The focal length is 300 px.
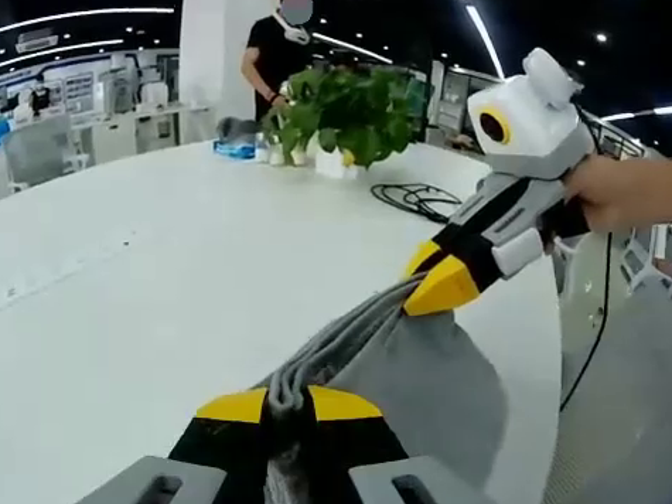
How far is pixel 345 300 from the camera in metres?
0.344

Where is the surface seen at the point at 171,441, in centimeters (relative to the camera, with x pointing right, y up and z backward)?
(-11.5, -14.0, -16.3)

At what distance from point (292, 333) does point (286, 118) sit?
56.1 cm

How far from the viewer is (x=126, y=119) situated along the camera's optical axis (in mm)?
1888

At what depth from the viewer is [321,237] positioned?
0.468m

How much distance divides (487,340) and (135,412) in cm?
36.8

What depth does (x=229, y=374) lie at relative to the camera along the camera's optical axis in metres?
0.230

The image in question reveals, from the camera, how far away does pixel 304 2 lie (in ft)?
3.974

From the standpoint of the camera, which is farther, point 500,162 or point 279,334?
point 279,334

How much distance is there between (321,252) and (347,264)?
0.042 metres

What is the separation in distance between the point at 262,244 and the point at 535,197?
35.3cm

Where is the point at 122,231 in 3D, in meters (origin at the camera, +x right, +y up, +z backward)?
(-0.343, 0.034, -0.395)

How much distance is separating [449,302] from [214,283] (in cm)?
26.3

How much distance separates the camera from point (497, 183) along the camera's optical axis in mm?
208

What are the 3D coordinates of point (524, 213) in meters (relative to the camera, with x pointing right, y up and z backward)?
(0.121, 0.024, -0.162)

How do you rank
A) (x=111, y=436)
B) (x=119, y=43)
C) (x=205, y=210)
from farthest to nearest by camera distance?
1. (x=119, y=43)
2. (x=205, y=210)
3. (x=111, y=436)

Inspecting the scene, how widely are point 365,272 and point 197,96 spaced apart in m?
3.408

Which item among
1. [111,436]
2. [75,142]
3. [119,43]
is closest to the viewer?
[111,436]

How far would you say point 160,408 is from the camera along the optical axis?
0.600ft

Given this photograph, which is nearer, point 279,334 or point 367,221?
point 279,334

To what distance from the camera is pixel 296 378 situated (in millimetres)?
113

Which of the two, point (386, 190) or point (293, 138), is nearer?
point (293, 138)

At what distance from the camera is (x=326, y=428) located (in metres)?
0.077
